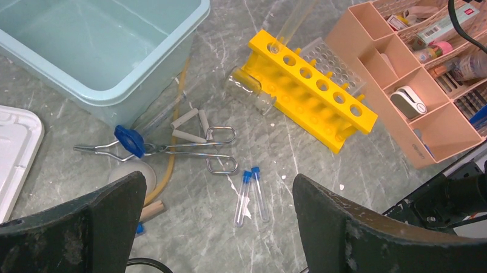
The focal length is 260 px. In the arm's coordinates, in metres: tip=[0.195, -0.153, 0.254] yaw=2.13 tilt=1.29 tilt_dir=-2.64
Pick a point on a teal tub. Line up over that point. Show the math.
Teal tub: at (104, 48)
Spot straight below the gripper: (185, 224)
Error right in the image ≈ -0.160 m
Error up in the image ≈ 0.281 m
Image right, in the arm's axes = (cos(yaw), sin(yaw)) = (cos(2.13), sin(2.13)) = (-0.531, 0.848)
Image up, in the arm's axes = (-sin(yaw), cos(yaw)) = (-0.848, -0.531)
Move = error right × image right + error up × image up = -0.160 × (-0.531, 0.848) + 0.281 × (-0.848, -0.531) = (-0.153, -0.285) m
Goal = tip + move = (0.195, -0.153) + (-0.153, -0.285) = (0.042, -0.438) m
Distance to move = √((-0.153)² + (-0.285)²) = 0.323 m
Lined up before the move (within 0.02 m)? 0.323 ≥ 0.02, so no
